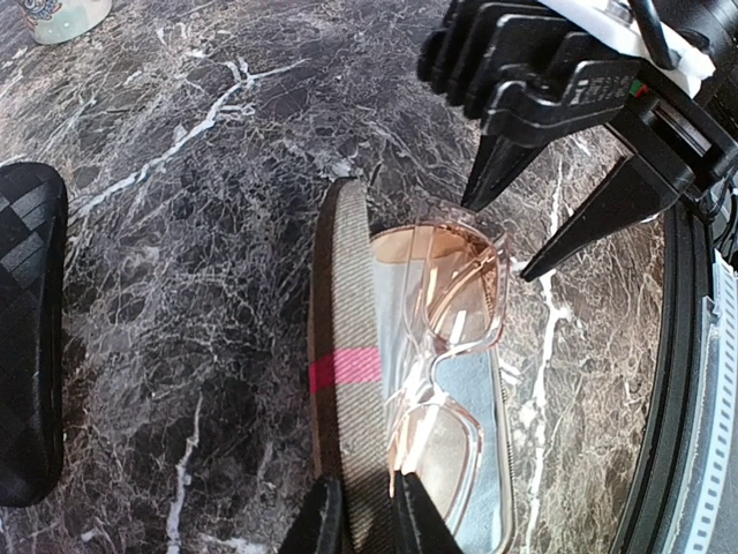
the spot at pixel column 549, row 360 depth (from camera) (cm)	20
camera-to-spot at pixel column 234, row 216 distance (cm)	19
sensor-to-spot at pixel column 554, row 522 distance (cm)	17
distance camera to the spot at pixel column 356, row 256 (cm)	11
